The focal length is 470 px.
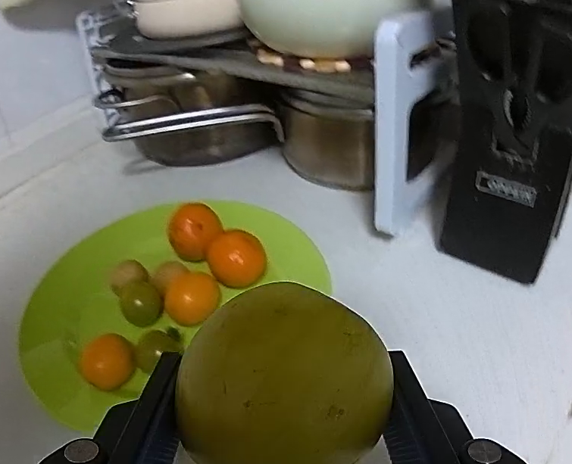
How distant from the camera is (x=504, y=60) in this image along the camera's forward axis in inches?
8.77

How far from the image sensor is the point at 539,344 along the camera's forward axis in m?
0.26

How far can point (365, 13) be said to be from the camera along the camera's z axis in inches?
11.00

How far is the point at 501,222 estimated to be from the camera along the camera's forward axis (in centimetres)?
29.6

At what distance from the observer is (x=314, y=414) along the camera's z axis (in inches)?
3.26

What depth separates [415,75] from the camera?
285 millimetres

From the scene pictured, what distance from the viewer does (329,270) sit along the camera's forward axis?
0.34 metres

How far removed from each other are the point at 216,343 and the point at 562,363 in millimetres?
251

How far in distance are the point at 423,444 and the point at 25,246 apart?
1.378ft

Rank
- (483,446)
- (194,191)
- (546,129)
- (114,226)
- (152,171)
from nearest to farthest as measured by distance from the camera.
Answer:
(483,446), (546,129), (114,226), (194,191), (152,171)

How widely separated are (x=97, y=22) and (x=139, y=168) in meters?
0.18

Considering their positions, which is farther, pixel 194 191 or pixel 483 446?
pixel 194 191

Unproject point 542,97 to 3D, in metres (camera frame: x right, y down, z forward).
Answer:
(0.142, -0.075, 0.224)

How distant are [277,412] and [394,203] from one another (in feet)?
0.85

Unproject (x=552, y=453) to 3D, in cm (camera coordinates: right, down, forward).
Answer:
(14.5, 12.0, 20.3)

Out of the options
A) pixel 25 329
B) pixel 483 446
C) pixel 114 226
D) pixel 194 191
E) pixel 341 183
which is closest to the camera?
pixel 483 446

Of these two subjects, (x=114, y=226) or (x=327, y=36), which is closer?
(x=327, y=36)

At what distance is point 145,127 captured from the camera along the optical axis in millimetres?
407

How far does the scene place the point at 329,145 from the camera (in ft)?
1.29

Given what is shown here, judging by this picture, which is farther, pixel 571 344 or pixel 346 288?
pixel 346 288

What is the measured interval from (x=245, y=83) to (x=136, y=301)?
0.794 feet

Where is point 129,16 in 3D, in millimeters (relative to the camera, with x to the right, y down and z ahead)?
(-187, -261, 498)

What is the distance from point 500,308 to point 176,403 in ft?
0.86
